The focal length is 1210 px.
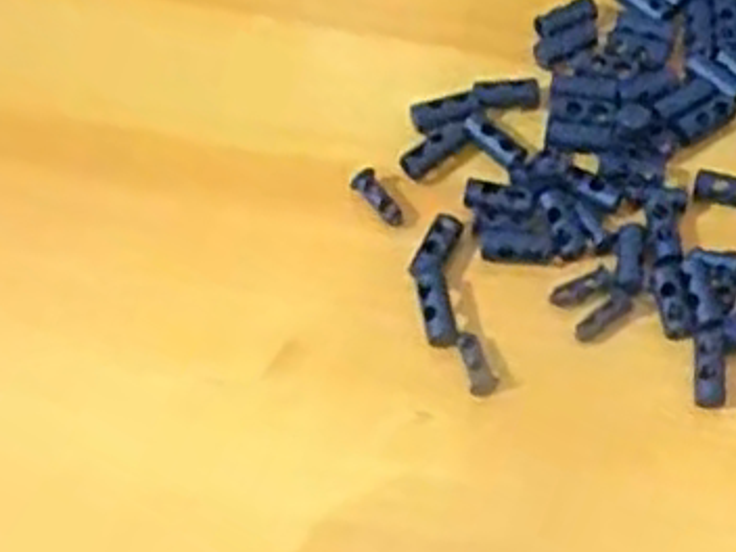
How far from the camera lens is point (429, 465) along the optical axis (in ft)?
0.941

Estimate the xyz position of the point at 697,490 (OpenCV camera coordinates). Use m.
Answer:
(0.078, 0.051, 0.278)

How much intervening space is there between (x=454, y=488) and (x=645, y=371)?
0.185 ft

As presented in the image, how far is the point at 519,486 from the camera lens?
28.0 cm

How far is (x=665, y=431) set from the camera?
0.286m

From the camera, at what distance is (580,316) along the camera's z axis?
30.2 cm

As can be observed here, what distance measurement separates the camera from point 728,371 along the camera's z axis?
290 mm

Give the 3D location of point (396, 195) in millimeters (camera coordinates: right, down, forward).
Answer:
(8, -21, 322)

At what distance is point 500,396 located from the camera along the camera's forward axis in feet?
0.965

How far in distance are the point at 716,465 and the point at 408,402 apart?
0.076 m

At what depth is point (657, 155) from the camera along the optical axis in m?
0.322

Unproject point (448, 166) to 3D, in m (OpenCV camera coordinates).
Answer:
(0.022, -0.029, 0.325)

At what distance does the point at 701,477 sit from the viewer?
280mm

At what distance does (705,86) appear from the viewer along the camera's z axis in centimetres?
33.2

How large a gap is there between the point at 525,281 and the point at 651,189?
0.143ft

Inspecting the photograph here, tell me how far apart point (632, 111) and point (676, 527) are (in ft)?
0.388

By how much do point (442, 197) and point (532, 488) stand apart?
3.26 inches
